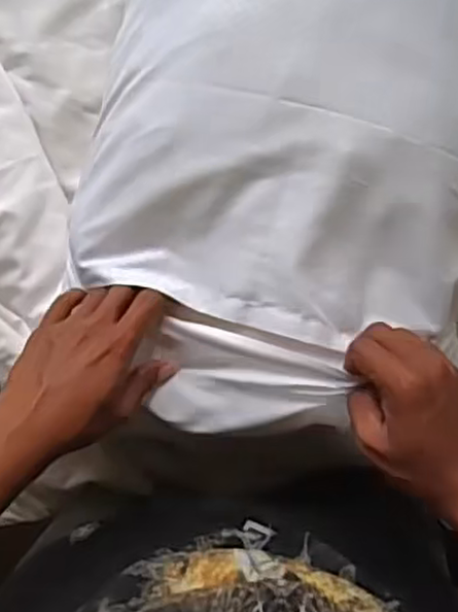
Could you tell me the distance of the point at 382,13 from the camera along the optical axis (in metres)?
0.492

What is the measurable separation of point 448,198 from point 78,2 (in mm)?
403

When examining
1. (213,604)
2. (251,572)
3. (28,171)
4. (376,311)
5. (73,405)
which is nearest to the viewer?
(213,604)

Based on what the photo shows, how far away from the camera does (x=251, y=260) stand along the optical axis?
0.514 m

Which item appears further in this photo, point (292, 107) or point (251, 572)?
point (292, 107)

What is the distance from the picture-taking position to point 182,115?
19.83 inches

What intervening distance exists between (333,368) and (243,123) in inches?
7.33

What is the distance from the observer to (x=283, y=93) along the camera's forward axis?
492 millimetres

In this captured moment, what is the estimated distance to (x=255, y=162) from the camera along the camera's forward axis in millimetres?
501

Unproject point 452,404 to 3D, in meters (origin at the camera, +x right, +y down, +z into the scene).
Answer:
(0.136, 0.059, 0.426)

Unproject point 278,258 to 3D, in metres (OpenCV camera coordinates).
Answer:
(0.036, -0.036, 0.507)

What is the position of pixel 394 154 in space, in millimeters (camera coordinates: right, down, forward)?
(119, -109, 489)

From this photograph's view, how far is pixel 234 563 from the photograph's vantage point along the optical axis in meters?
0.425

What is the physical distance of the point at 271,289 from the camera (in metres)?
0.504

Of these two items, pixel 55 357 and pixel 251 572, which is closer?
pixel 251 572

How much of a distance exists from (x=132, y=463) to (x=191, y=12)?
39.9cm

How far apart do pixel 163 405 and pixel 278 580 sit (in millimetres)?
175

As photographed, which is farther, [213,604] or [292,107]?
[292,107]

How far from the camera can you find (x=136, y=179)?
0.517 meters

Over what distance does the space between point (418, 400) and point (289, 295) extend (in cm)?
12.3

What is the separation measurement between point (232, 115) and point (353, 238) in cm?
12.6

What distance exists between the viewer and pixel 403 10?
49.5 centimetres

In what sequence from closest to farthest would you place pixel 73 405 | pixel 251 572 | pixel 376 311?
pixel 251 572, pixel 73 405, pixel 376 311
